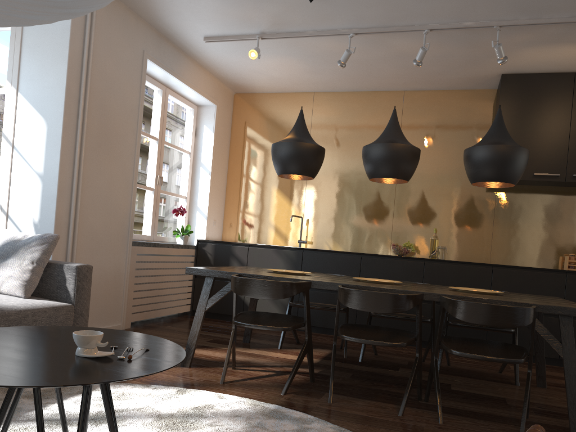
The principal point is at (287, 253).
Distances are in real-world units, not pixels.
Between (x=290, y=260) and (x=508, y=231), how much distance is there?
2.36 meters

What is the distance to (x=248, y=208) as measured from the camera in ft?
20.6

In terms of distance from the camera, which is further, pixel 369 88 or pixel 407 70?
pixel 369 88

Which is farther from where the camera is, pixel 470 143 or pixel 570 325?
pixel 470 143

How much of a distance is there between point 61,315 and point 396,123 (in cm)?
256

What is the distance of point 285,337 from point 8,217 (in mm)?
2613

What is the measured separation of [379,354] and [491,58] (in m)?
2.92

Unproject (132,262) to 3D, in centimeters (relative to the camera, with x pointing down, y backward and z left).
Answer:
(8, -460, 144)

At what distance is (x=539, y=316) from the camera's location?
3641 millimetres

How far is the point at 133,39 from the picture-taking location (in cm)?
436

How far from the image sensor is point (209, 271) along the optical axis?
3.36m

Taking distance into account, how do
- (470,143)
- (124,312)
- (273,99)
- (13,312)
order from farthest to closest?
(273,99), (470,143), (124,312), (13,312)

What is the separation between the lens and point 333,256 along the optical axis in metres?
5.20

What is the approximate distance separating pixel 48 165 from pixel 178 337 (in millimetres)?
1761

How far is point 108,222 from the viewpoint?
13.9 ft

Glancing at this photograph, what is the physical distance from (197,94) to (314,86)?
136cm

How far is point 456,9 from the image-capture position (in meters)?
3.78

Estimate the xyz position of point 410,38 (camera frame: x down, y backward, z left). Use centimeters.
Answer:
(-188, -435, -107)

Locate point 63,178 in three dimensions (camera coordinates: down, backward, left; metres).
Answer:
(-0.56, -3.71, 1.67)

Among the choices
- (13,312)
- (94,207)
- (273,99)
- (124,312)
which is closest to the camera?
(13,312)

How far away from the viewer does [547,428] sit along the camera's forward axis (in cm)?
274

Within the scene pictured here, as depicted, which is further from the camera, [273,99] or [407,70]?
[273,99]

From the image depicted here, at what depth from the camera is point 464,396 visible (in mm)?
3243
